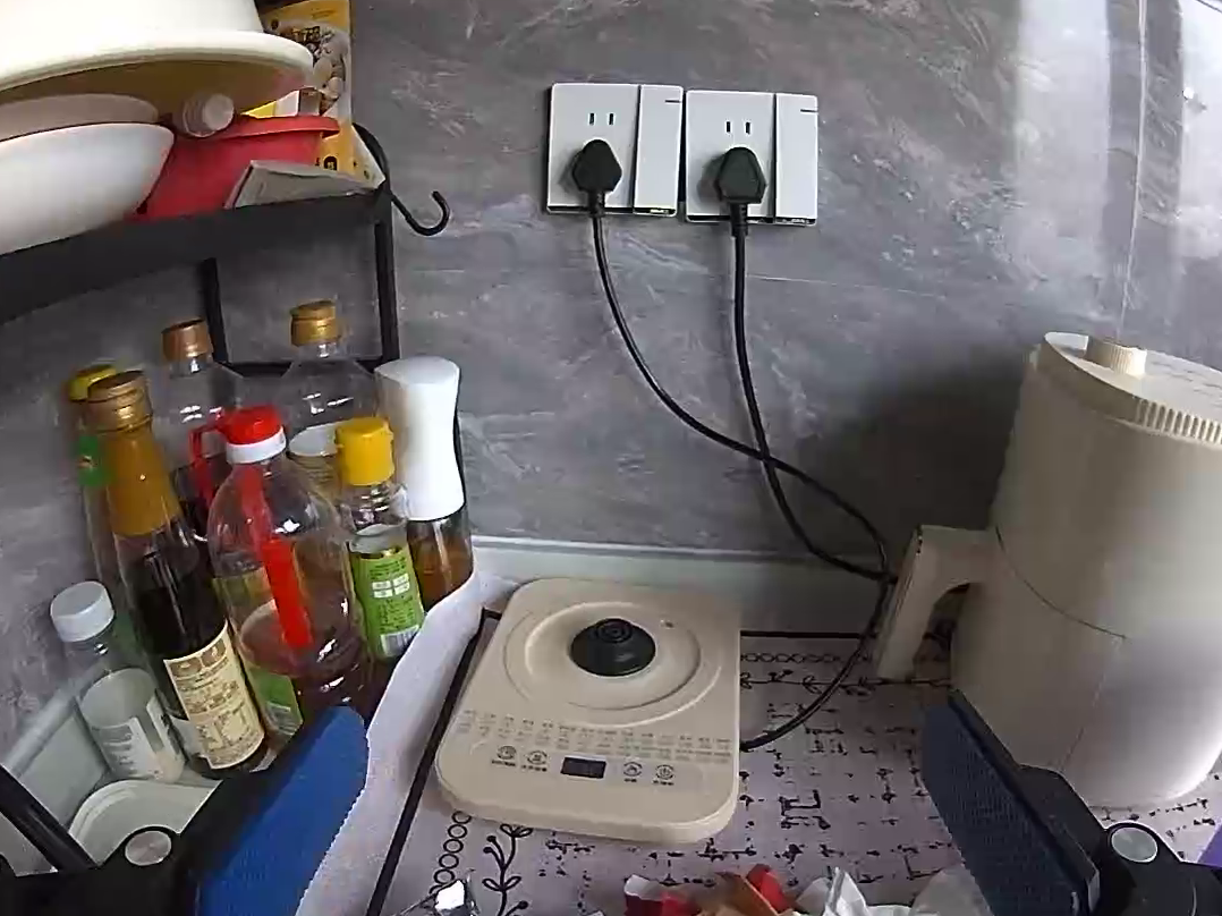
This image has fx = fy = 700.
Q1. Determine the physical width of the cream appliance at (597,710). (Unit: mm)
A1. 171 mm.

